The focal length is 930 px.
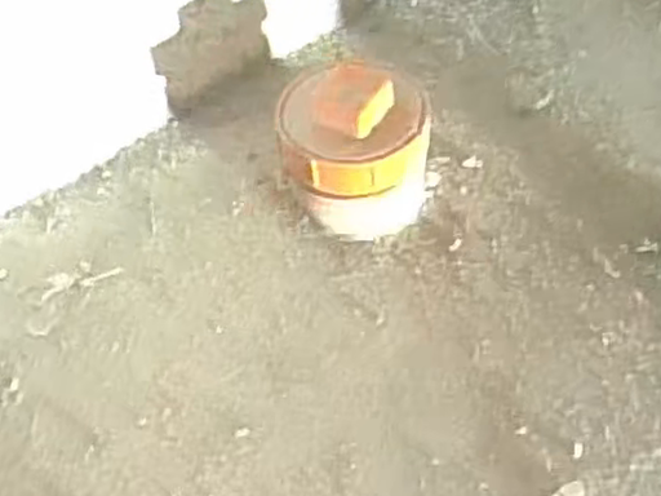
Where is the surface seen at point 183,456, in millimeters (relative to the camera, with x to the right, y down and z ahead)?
(-104, 148, 657)

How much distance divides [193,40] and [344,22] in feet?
0.57

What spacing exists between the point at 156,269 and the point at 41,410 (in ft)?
0.48

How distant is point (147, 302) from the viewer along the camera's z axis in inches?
29.14

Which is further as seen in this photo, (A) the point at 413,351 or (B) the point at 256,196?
(B) the point at 256,196

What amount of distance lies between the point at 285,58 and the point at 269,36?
0.04 m

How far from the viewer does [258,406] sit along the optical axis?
0.68 meters

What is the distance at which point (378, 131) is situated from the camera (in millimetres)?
725

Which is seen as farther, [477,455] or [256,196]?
[256,196]

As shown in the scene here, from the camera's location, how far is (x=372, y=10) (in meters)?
0.94

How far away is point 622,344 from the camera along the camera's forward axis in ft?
2.25

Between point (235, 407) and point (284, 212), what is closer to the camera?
point (235, 407)

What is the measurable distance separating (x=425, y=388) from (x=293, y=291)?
0.441 ft

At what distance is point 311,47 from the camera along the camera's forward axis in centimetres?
91.7

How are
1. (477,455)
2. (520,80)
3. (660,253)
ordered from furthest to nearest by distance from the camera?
(520,80) > (660,253) > (477,455)

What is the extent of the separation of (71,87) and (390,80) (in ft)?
0.93

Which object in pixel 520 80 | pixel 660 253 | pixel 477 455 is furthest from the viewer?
pixel 520 80

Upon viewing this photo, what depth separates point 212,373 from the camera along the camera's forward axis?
27.48 inches

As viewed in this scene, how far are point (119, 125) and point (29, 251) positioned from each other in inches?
5.52

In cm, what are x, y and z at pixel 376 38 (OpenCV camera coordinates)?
(4.5, -20.6, 91.2)

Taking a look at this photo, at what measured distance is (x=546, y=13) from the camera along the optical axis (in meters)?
0.91

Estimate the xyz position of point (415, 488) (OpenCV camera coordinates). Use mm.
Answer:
(57, 164, 632)

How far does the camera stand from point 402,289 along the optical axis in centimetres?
73.6
